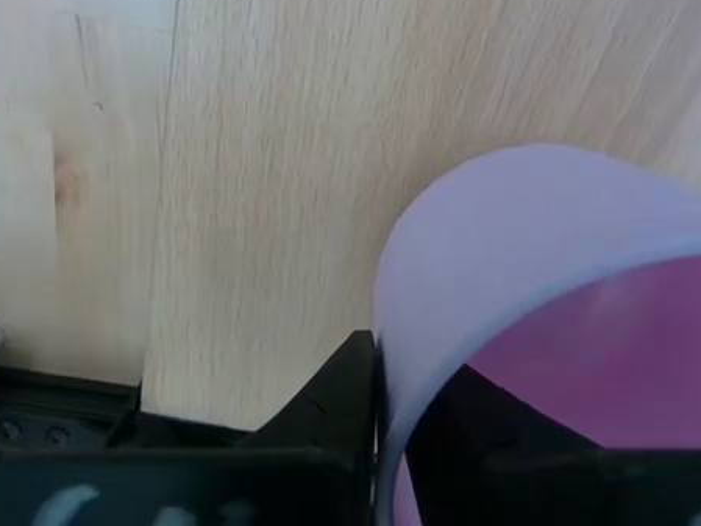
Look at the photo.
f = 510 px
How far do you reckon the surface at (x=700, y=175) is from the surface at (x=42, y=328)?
about 25.8cm
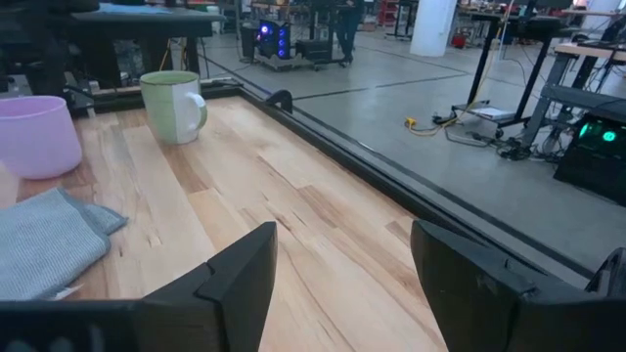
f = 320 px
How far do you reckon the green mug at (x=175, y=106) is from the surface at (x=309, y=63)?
about 472.8cm
